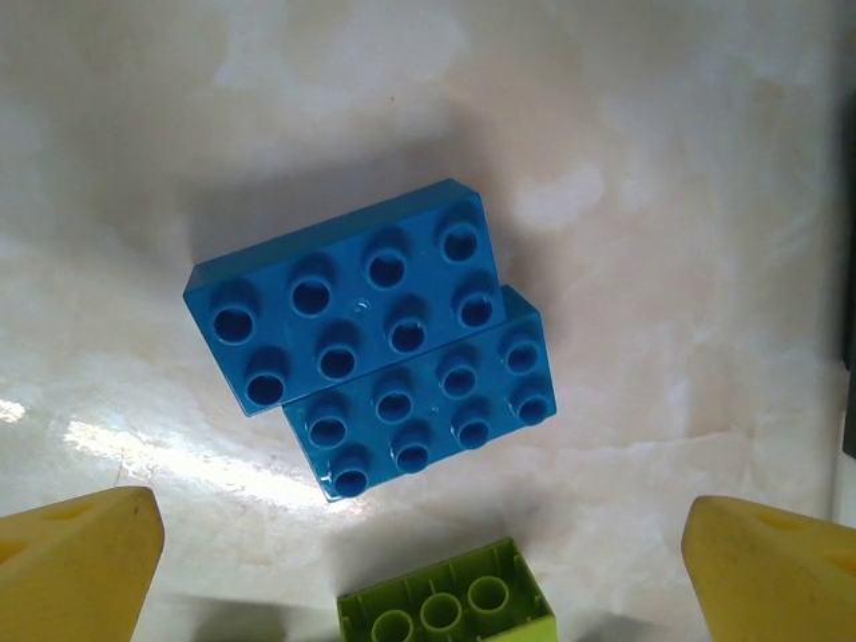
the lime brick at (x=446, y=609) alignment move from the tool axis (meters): 0.008 to the right, then 0.085 down
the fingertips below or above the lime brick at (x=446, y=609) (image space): above
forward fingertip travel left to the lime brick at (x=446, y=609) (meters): 0.043
